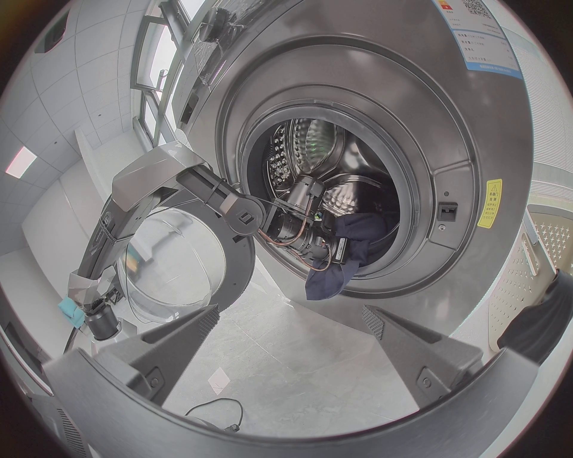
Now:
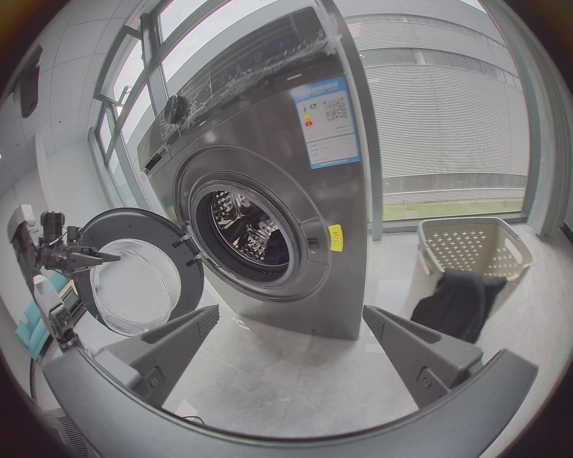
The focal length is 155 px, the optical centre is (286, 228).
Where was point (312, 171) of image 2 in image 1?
[467, 73]
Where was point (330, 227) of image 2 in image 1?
[489, 183]
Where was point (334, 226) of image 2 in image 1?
[495, 181]
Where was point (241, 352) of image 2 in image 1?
[289, 344]
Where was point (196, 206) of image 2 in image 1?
[247, 158]
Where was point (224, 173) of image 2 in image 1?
[296, 89]
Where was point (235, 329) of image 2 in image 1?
[285, 316]
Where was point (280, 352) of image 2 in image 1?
[336, 351]
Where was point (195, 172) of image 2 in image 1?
[245, 103]
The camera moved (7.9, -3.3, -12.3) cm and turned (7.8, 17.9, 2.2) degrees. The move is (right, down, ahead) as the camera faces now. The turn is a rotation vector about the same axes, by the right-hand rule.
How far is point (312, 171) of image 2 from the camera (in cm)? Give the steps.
Same point in image 1: (467, 73)
Lens distortion: too large to triangulate
Depth ~ 21.3 cm
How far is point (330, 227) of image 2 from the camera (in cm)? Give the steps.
Same point in image 1: (489, 183)
Lens distortion: too large to triangulate
Depth ~ 25.2 cm
